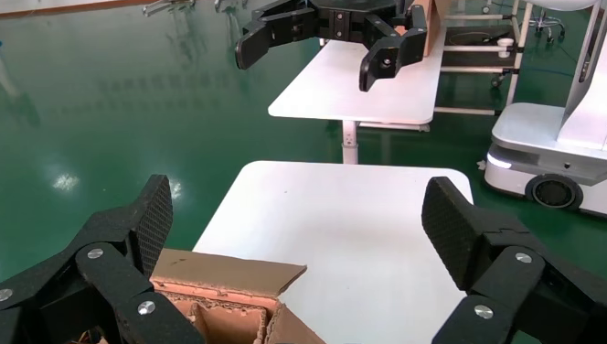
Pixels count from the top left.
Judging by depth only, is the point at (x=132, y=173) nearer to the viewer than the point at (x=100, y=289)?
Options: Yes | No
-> No
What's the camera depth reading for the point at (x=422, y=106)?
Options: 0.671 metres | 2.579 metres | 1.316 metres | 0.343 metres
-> 1.316 metres
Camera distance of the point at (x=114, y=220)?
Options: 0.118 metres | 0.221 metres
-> 0.118 metres
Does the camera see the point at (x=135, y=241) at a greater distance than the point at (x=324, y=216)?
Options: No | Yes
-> No
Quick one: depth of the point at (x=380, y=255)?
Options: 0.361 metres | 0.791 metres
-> 0.791 metres
